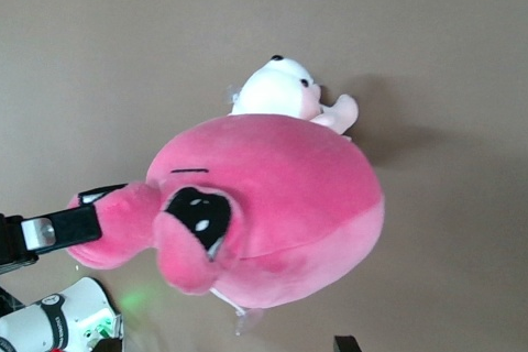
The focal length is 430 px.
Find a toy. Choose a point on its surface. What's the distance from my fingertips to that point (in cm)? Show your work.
Where the fingertips would meet: at (227, 349), depth ~ 16.4 cm
Toy: at (276, 204), depth ~ 23.5 cm
Ahead = object depth - fingertip depth = 23.5 - 16.4 = 7.1 cm
Right of the fingertips ~ 2.2 cm
Down from the fingertips ~ -5.4 cm
Total distance = sqrt(ahead**2 + right**2 + down**2) = sqrt(7.1**2 + 2.2**2 + (-5.4)**2) = 9.2 cm
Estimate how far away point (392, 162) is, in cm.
56.8
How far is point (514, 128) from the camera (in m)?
0.476
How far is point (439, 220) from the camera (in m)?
0.545
